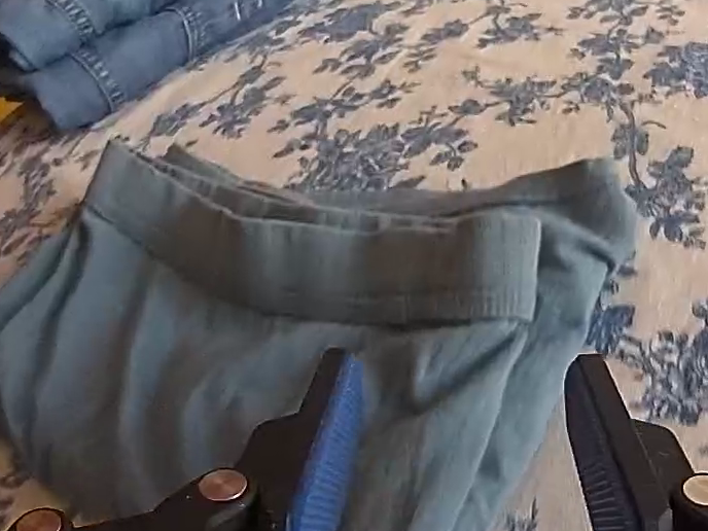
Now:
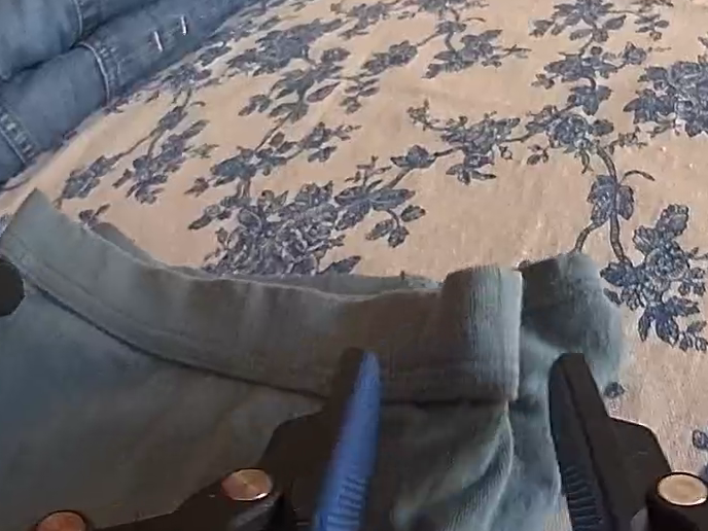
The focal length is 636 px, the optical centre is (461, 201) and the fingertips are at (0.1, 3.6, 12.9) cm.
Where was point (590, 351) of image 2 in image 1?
[609, 233]
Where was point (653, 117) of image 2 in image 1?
[667, 83]
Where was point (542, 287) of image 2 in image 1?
[574, 180]
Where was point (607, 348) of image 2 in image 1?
[624, 229]
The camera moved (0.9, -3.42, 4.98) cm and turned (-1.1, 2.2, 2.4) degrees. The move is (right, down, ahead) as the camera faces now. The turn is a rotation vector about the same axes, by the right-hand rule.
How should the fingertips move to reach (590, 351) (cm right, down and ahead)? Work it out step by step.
Same point in image 1: (609, 233)
Lens distortion: small
Without the rotation = (609, 233) rotated by (1.1, -2.2, -2.4) degrees = (584, 215)
Disparity in y = 215 - 351 = -136 px
Pixels from centre = 215 - 201 = 14 px
Depth = (focal length * move down - pixels from centre * move ahead) / disparity = (636 * (-3.42) - 14 * 4.98) / (-136) = (-2175.12 - 69.72) / (-136) = -2244.84 / (-136) = 16.5 cm
Right of the camera ≈ 3.5 cm
Down from the camera ≈ 4.0 cm
From the fingertips = (right, down, depth) - fingertips = (3.5, 4.0, 16.5) - (0.1, 3.6, 12.9) = (3.4, 0.4, 3.6) cm
Between the fingers? no
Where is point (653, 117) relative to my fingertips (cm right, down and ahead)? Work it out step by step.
Same point in image 1: (667, 83)
Lens distortion: too large to triangulate
Estimated depth ≈ 25.9 cm
Right of the camera ≈ 8.2 cm
Down from the camera ≈ -3.6 cm
From the fingertips = (right, down, depth) - fingertips = (8.2, -3.6, 25.9) - (0.1, 3.6, 12.9) = (8.1, -7.2, 13.0) cm
Between the fingers? no
